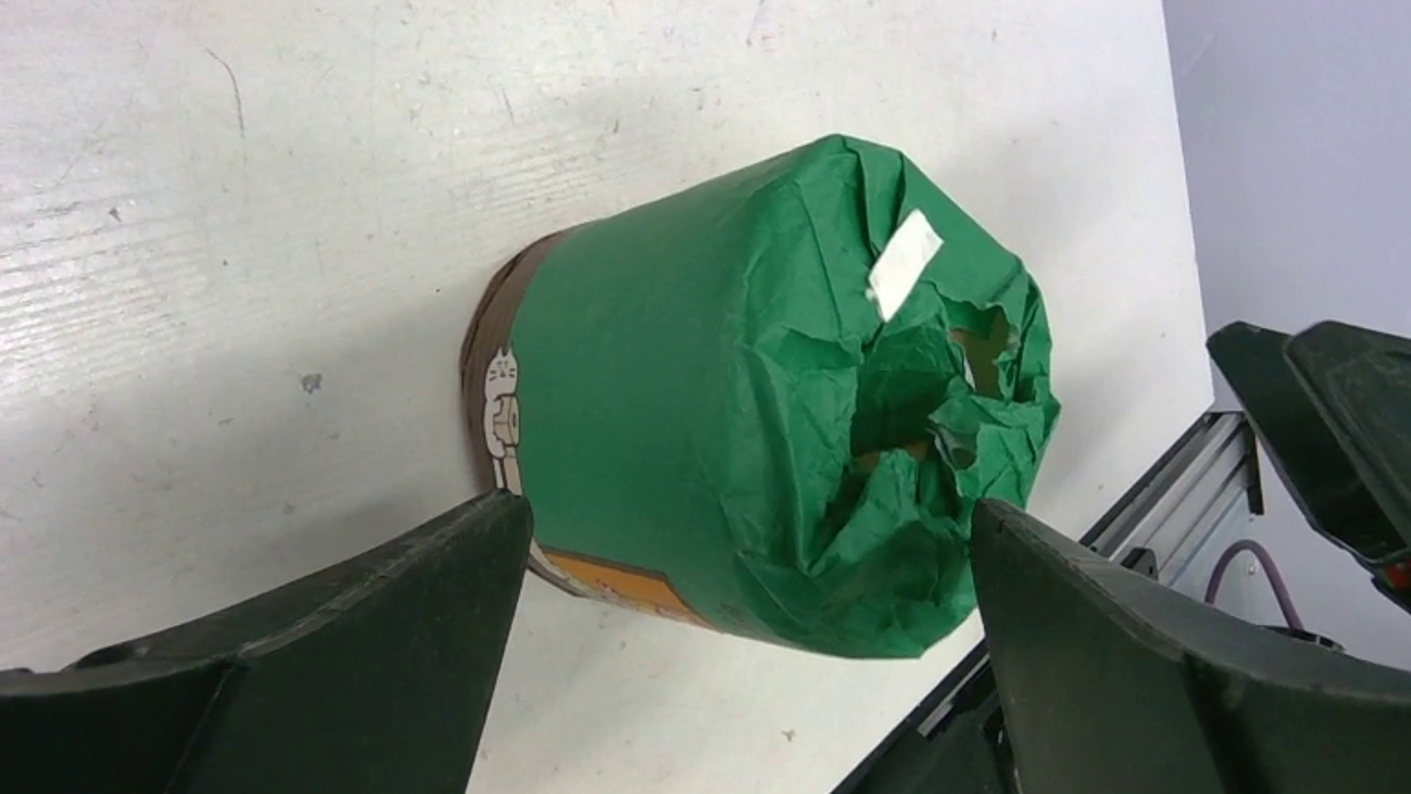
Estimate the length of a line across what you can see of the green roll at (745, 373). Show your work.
Actual size ≈ 15.1 cm
Opposite edges: (483, 306), (1044, 450)
Size in the image = sqrt((1044 - 483)^2 + (450 - 306)^2) = 579 px
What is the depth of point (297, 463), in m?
0.19
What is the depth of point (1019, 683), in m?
0.12
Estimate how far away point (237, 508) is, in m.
0.19
